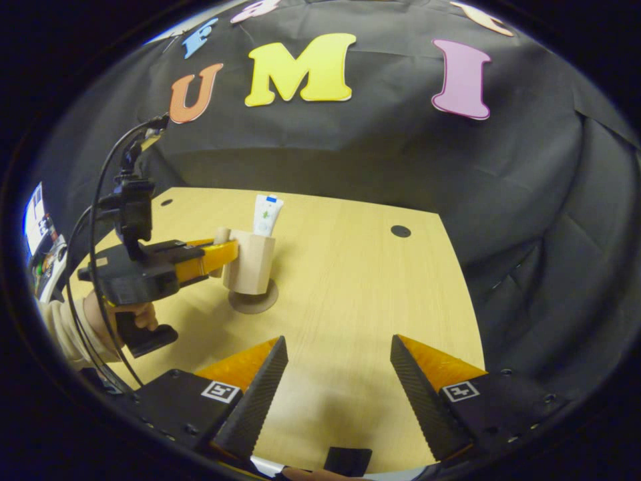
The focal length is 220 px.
Give the depth of the cup near (252, 261) relative to the camera. I need it in cm. -> 29.1
For this image, is the camera closer to the spot at (398, 202) or not, when compared with the spot at (222, 345)? -> No.
How far back from the lens is the spot at (318, 293)? I need it in cm. -> 36.4
What's the depth of the spot at (348, 258) in this frame? I need it in cm. -> 44.1
Compute the norm of the vector from the spot at (222, 345) to the cup near (252, 261). I need it in cm. -> 15.9
What's the distance to the spot at (266, 116) from the camera position? I need it in cm. -> 54.8
What's the depth of the spot at (519, 312) in this frame? I need it in cm. -> 47.0
